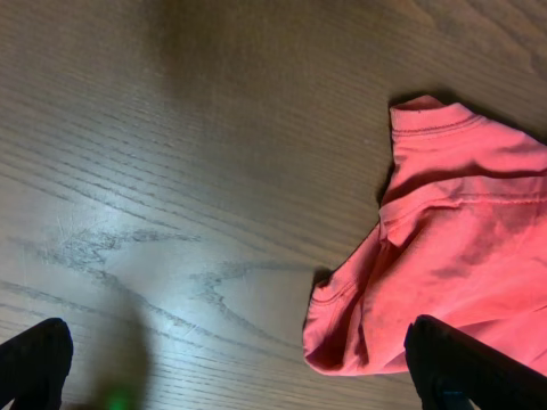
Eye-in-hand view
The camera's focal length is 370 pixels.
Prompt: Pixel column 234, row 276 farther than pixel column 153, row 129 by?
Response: 45 mm

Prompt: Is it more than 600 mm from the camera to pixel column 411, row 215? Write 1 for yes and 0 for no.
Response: 0

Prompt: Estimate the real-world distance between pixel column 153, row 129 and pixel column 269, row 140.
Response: 76 mm

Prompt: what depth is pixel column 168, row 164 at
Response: 237 mm

